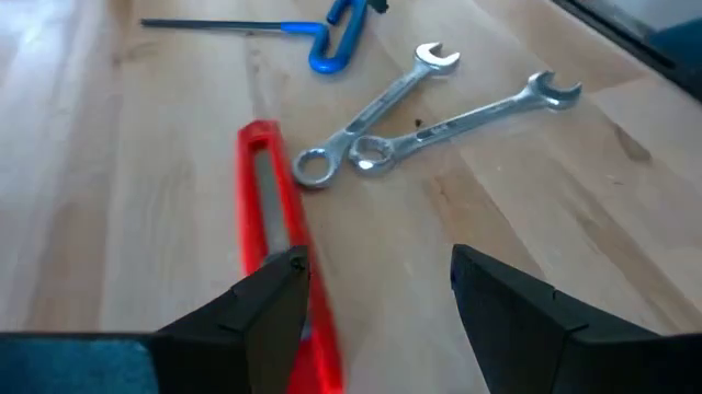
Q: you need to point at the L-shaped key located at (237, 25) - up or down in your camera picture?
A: Up.
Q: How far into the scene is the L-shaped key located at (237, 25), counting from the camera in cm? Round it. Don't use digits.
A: Twenty-seven centimetres.
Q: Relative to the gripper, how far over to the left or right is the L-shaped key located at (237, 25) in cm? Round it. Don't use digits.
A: Left: ten centimetres.
